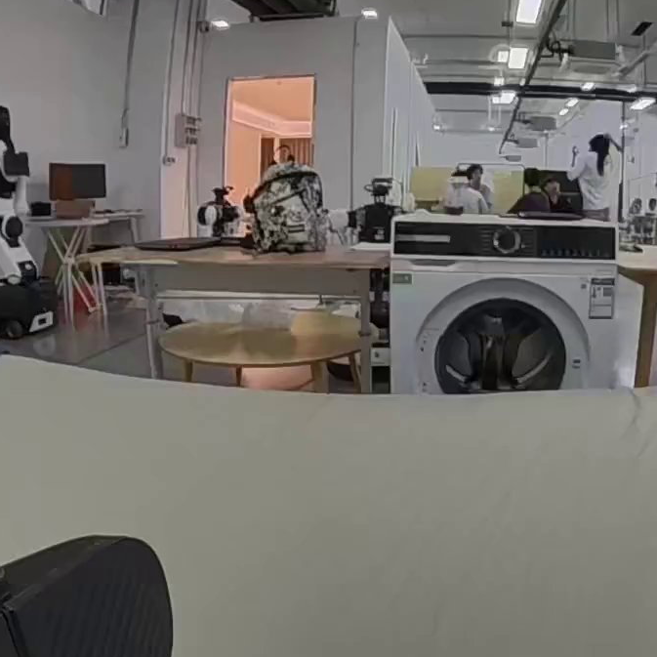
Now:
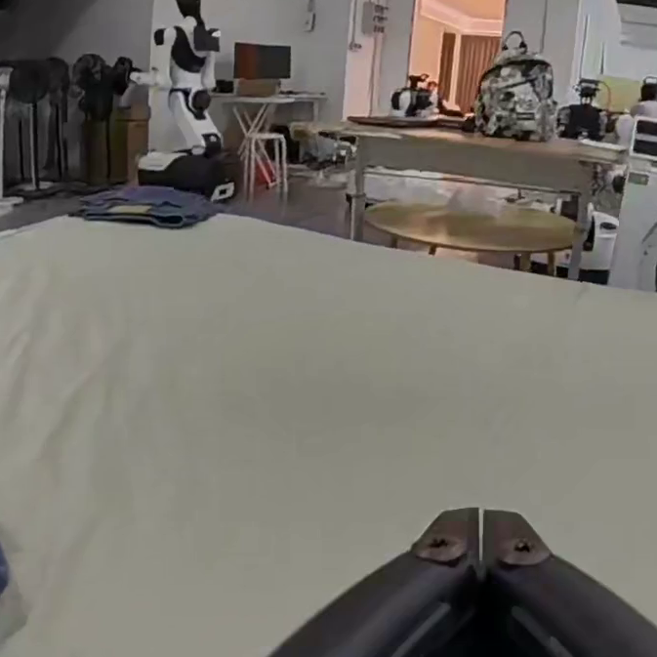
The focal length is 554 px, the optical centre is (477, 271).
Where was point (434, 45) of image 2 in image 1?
[252, 151]
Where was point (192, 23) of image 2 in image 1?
[2, 147]
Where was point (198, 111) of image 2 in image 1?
[12, 239]
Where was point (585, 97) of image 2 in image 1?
[378, 196]
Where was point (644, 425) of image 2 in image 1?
[331, 537]
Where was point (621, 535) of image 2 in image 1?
[271, 648]
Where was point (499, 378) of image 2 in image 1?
[204, 504]
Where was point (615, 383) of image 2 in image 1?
[317, 497]
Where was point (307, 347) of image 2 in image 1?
[43, 487]
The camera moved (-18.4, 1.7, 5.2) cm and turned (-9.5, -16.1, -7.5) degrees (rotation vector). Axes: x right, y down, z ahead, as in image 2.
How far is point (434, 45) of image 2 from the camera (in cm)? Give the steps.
Same point in image 1: (252, 151)
Lens distortion: too large to triangulate
Depth ≈ 669.7 cm
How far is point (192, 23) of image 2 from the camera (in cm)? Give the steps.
Same point in image 1: (2, 147)
Lens distortion: too large to triangulate
Depth ≈ 326.4 cm
